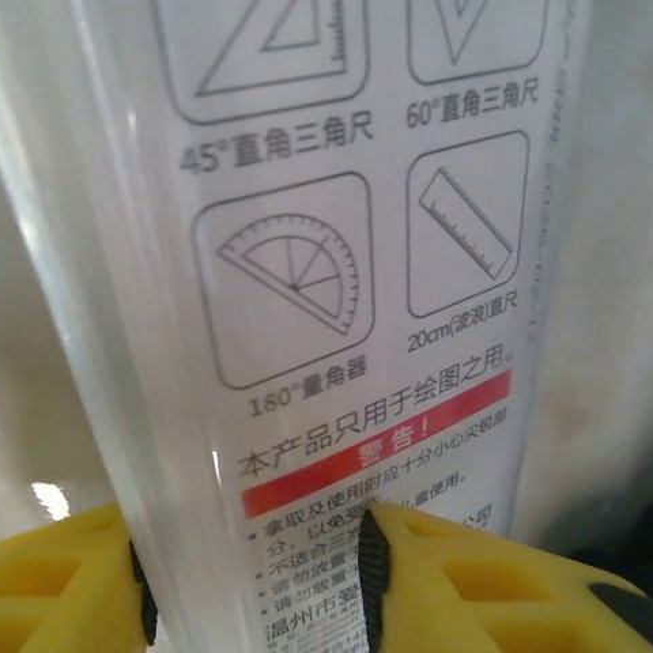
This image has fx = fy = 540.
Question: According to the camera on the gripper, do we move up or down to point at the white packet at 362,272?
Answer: Up.

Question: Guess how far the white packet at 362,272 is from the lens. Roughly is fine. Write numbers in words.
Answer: Nine centimetres.

